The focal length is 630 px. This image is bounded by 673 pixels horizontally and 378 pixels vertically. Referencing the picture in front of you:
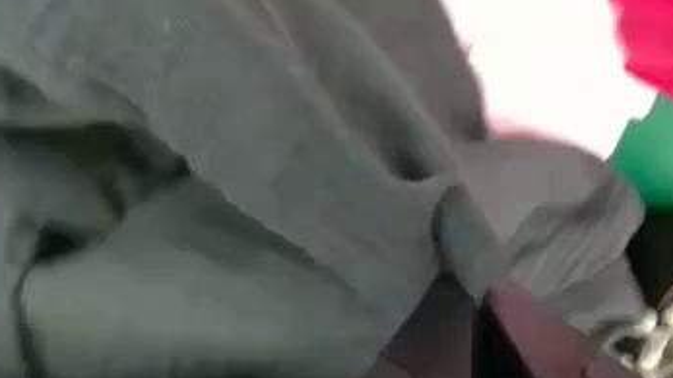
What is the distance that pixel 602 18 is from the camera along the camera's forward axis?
0.234m

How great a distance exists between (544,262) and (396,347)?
15.5 centimetres

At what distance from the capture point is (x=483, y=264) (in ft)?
0.330

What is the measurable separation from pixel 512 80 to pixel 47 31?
16.0 centimetres

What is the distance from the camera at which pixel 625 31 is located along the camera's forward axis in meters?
0.236

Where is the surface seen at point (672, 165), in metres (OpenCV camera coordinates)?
(0.162, -0.011, 0.288)

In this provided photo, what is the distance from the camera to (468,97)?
217 millimetres

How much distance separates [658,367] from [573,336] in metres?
0.214

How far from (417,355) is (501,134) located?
0.592ft

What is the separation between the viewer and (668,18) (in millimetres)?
212

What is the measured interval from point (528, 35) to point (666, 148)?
10.8 cm

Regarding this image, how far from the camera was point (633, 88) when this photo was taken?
25.2 centimetres

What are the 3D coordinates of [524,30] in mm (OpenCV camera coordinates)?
(69, -58, 226)

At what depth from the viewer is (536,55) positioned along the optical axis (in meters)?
0.231

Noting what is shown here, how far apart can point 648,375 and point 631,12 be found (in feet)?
0.494

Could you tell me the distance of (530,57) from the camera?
0.757ft

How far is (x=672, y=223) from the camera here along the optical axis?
0.911 ft

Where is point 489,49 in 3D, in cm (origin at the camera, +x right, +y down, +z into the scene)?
(5.6, -5.0, 22.4)
